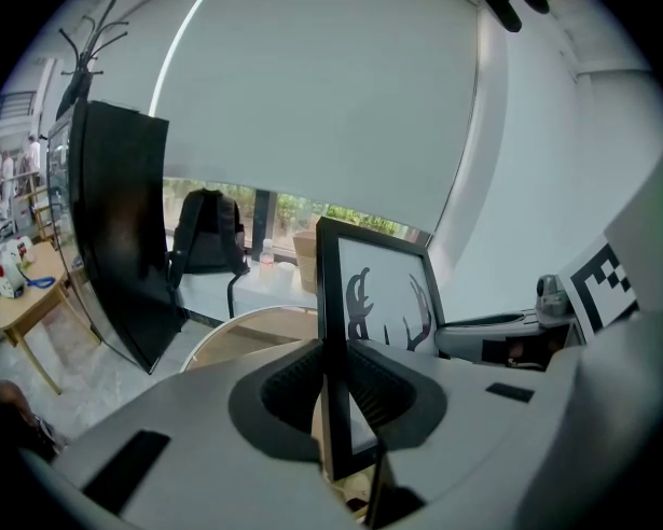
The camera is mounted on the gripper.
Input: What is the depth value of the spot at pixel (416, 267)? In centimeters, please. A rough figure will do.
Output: 17
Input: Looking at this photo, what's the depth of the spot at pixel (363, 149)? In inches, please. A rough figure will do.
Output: 23
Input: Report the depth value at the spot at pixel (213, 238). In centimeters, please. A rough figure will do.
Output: 64
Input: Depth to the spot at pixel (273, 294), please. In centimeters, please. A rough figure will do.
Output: 68
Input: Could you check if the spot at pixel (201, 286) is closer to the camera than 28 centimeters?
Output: no
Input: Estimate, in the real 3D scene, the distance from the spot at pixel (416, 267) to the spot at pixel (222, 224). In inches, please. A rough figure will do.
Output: 30
